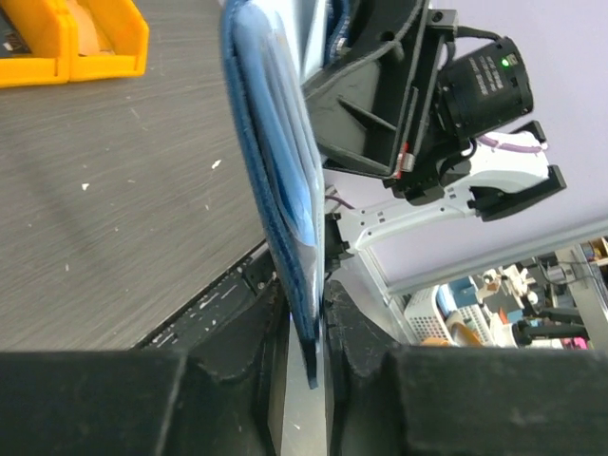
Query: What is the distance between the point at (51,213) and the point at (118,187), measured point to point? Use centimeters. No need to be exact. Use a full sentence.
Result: The direct distance between the point at (51,213) and the point at (118,187) works out to 9 centimetres.
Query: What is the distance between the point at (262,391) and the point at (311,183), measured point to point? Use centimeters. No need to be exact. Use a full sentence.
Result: The direct distance between the point at (262,391) and the point at (311,183) works out to 4 centimetres.
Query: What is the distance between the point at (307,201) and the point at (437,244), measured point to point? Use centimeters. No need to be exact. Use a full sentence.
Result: The direct distance between the point at (307,201) and the point at (437,244) works out to 88 centimetres.
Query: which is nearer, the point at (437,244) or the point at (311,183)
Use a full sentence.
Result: Between the point at (311,183) and the point at (437,244), the nearer to the camera turns out to be the point at (311,183).
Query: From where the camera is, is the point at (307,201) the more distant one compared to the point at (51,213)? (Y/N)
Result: N
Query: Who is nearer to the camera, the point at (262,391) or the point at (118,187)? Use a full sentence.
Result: From the camera's viewpoint, the closer of the point at (262,391) and the point at (118,187) is the point at (262,391).
